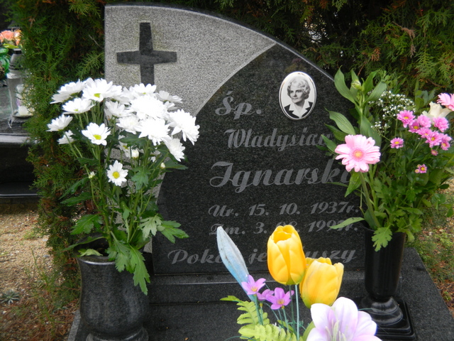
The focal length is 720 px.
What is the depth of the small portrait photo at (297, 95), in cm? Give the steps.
Opposite edges: (296, 71), (296, 120)
Physical size ≈ 11.7 cm
Size in pixels = 120 - 71 = 49 px
Distance from the camera = focal length · physical size / size in pixels = 720 · 11.7 / 49 = 171.9 cm
